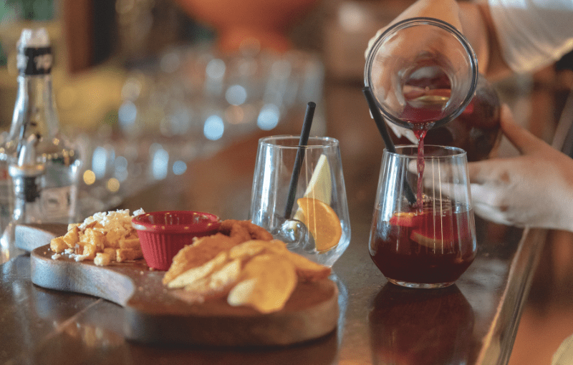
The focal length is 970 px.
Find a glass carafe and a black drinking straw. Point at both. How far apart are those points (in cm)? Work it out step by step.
Glass carafe: at (433, 86), depth ≈ 82.9 cm
Black drinking straw: at (385, 136), depth ≈ 78.0 cm
Difference in the image plane ≈ 6.4 cm
Depth difference = 82.9 − 78.0 = 4.9 cm
Straight-line distance = √(difference in the image plane² + depth difference²) = √(6.4² + 4.9²) = 8.1 cm
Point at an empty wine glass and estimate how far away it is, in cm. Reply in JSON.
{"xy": [309, 199], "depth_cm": 78.2}
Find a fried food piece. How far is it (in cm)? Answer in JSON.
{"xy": [283, 252], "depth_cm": 69.5}
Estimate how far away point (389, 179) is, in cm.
76.5
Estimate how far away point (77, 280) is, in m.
0.760
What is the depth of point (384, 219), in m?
0.764
